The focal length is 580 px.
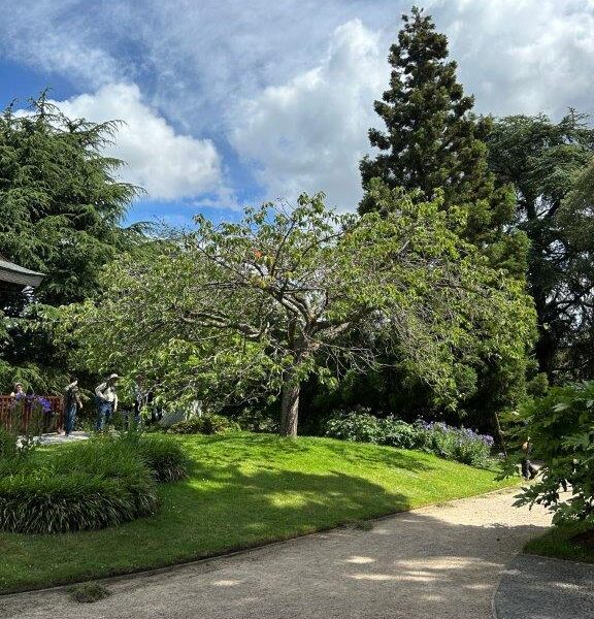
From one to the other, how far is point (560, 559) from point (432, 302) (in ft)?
25.5

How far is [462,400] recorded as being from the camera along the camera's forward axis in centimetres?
1808

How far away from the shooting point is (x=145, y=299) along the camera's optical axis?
1106 cm

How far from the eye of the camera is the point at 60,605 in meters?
4.98

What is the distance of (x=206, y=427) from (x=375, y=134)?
13.0m

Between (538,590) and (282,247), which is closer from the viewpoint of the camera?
(538,590)

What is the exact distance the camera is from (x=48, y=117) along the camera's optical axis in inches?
864

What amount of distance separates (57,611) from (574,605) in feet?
13.9

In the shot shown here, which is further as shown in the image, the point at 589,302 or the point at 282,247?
the point at 589,302

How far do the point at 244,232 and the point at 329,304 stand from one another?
2.29m

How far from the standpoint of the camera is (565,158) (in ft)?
83.8

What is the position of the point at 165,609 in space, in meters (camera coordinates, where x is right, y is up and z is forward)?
(-1.10, -2.51, 4.87)

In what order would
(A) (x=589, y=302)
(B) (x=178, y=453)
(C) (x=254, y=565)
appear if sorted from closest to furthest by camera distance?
(C) (x=254, y=565) → (B) (x=178, y=453) → (A) (x=589, y=302)

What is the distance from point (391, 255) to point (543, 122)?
1896cm

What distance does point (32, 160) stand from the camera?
20578 millimetres

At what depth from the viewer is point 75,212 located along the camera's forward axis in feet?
71.1

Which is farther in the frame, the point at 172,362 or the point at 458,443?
the point at 458,443

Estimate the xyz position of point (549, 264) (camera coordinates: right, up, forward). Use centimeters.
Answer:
(1079, 192, 2484)

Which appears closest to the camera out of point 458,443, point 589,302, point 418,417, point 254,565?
point 254,565

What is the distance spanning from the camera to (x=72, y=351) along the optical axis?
17516 millimetres

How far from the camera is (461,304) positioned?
500 inches

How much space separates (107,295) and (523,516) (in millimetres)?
8907

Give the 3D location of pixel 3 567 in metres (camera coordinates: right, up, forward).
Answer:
(-2.82, -2.48, 5.57)
